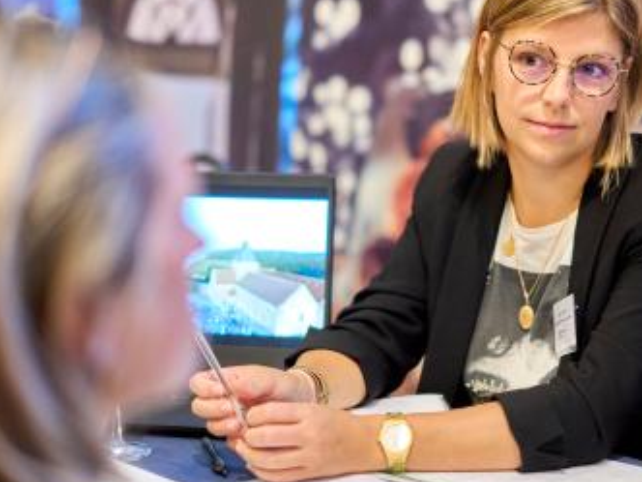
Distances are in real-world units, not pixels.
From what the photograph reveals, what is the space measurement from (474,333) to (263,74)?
2144 millimetres

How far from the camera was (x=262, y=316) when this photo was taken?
2.00m

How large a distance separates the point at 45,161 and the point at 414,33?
3.06m

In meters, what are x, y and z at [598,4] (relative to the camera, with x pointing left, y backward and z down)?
(-0.42, -1.84, -0.36)

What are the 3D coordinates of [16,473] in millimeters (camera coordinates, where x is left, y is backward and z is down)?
(176, -724, 134)

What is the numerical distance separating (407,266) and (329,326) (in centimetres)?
19

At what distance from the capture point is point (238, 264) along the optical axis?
1.99 metres

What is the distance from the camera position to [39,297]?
0.72 metres

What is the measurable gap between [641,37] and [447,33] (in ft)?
5.75

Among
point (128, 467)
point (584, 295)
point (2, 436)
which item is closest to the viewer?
point (2, 436)

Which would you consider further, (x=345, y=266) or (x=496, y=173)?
(x=345, y=266)

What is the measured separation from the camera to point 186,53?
4069 millimetres

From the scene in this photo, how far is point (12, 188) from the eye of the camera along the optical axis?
69 centimetres

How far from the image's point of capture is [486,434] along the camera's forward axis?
5.17 ft

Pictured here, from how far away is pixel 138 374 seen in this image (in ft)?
2.67

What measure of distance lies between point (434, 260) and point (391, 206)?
1720mm

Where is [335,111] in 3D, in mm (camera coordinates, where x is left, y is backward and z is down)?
(-46, -3823, -403)

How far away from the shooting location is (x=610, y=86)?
6.11 ft

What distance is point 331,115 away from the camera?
3.83m

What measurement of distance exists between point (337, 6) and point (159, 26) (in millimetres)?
667

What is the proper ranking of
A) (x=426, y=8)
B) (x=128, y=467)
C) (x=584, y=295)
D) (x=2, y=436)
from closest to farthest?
(x=2, y=436), (x=128, y=467), (x=584, y=295), (x=426, y=8)

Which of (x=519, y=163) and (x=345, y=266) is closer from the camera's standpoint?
(x=519, y=163)

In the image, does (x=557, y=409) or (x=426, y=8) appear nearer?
(x=557, y=409)
